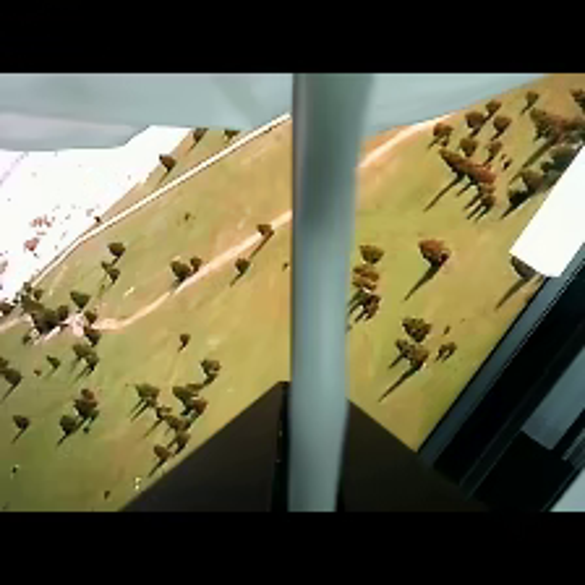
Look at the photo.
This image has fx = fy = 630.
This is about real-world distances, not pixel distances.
From the spot at pixel [241, 197] to the spot at pixel [228, 212] it is 0.5 inches.
Seen from the camera, the spot at pixel [549, 270] lies at a depth of 15.1 inches.
Straight-line distance, the spot at pixel [364, 189] to the spot at pixel [549, 270]: 4.9 inches.
The spot at pixel [502, 121] has a depth from the camera of 14.8 inches.
The distance from the camera to the spot at pixel [364, 189] is 14.9 inches.
The spot at pixel [241, 197] is at a depth of 14.9 inches.
The distance from the camera to the spot at pixel [228, 212] comes out to 15.0 inches.
